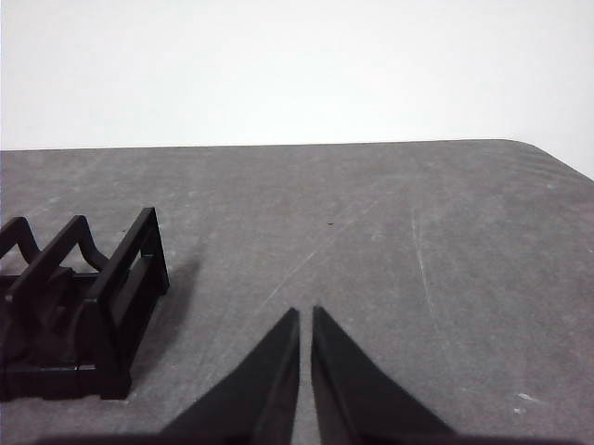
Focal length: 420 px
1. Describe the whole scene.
A worn grey surface with faint scratches and marks fills most of the view, with a plain white background behind it. A black rack with upright slanted dividers stands at the left edge, partly cut off. Two dark gripper fingers reach in from the bottom.
2. distance from camera to the rack at (84, 314)? (Unit: centimetres) Just the number.
23.2
3. So how far away from us is pixel (506, 327) in this picture? (Unit: centimetres) Just the number.
32.2
4. Report the depth value at pixel (571, 98). (Unit: centimetres) Just the number.
70.5
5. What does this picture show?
It shows a black slotted rack standing on a mostly bare grey surface, with dark gripper fingers at the bottom edge.
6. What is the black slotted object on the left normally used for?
Holding items upright in its slots
